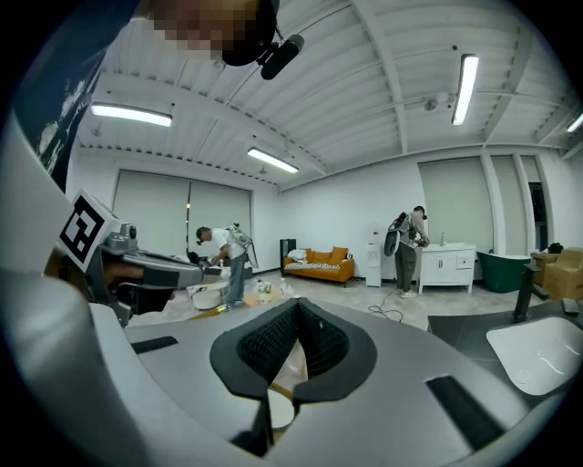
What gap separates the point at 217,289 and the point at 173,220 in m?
1.968

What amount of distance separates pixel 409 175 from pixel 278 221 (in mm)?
3758

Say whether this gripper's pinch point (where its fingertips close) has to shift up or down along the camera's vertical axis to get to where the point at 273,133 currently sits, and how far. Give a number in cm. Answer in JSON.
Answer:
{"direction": "up", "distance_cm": 169.8}

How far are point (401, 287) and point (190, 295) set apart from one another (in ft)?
11.988

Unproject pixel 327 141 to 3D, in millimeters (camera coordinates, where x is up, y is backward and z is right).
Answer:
(1722, -2307, 538)

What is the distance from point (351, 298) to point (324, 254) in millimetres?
1414

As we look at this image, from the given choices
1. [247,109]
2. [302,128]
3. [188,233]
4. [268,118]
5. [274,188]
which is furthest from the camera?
[274,188]

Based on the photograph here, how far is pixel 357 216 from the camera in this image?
2994mm

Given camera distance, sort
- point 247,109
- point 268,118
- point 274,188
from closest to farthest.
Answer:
point 247,109
point 268,118
point 274,188

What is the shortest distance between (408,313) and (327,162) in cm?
333.9

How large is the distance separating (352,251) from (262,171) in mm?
2676

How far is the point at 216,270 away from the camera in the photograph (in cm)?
266.6

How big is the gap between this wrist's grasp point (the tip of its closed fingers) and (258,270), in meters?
4.048

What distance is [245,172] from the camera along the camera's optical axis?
3.462 metres

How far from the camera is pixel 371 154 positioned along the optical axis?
8.426ft

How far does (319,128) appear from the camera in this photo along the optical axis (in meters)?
1.945

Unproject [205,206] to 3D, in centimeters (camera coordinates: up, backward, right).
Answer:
(66.6, -306.4, -235.9)

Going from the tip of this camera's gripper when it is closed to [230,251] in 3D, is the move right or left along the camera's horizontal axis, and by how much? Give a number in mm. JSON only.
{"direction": "left", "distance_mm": 952}

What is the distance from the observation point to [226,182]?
3.281 meters

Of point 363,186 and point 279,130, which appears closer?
point 279,130

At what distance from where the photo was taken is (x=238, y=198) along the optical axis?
12.121ft

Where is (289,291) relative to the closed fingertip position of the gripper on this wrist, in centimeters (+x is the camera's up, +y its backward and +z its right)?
(-43.5, -99.3, -7.4)

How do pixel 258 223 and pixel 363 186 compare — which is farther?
pixel 258 223

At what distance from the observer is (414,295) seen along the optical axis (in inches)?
67.90

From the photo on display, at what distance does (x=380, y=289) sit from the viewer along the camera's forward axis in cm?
225.4

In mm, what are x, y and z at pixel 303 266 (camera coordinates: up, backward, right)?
(-798, -3203, 115)

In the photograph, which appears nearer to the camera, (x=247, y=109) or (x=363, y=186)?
(x=247, y=109)
